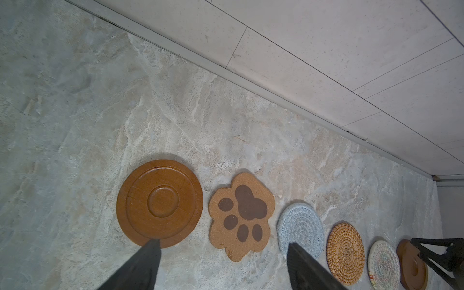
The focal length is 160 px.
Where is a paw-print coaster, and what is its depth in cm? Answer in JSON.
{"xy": [242, 206], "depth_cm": 26.6}
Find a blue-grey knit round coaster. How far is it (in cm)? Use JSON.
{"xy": [300, 228], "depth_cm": 29.9}
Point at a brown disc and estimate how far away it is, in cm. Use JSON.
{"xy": [160, 197], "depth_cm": 22.3}
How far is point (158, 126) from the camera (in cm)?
24.4
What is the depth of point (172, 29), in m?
0.276
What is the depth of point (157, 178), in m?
0.224
